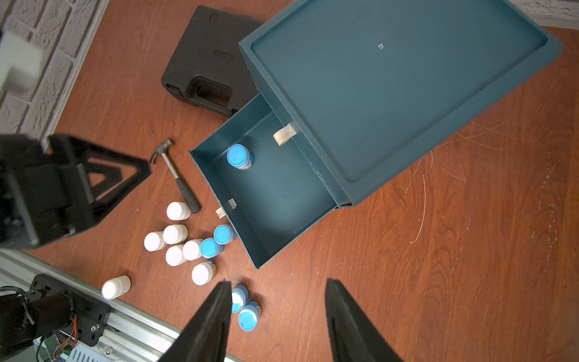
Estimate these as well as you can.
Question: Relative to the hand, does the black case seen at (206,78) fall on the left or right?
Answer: left

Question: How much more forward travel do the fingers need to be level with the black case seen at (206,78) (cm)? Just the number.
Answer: 36.5

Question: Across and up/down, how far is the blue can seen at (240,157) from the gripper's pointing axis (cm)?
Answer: left 6.9; down 3.0

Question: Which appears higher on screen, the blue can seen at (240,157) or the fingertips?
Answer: the blue can seen at (240,157)

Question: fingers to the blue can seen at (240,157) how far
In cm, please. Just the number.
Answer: 25.5

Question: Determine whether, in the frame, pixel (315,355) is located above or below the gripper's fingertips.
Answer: below

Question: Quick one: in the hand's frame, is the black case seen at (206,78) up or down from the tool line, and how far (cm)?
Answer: up 7.4

